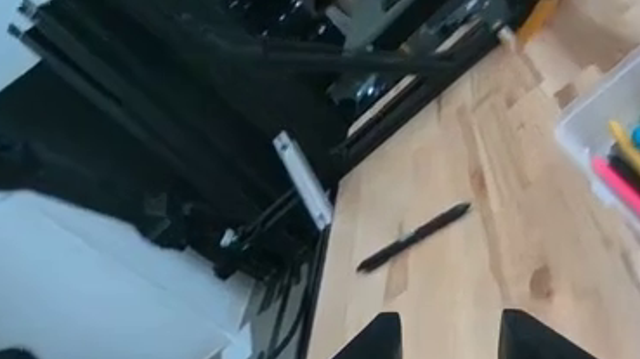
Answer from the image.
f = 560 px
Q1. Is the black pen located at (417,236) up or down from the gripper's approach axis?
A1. down

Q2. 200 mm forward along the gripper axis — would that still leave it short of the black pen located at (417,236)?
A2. yes

